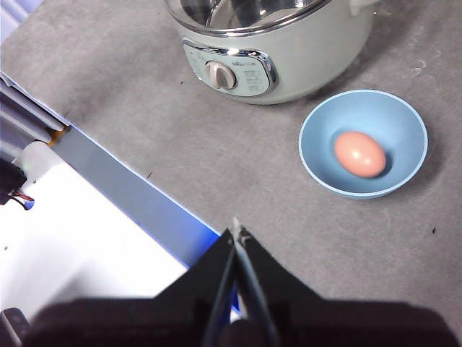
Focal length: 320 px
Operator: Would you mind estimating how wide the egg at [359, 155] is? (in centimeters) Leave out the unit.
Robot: 5.7
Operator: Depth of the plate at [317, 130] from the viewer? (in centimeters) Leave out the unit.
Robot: 36.6
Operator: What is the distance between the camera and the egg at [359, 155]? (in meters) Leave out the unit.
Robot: 0.341
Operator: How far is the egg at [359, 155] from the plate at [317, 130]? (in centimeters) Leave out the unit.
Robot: 5.3
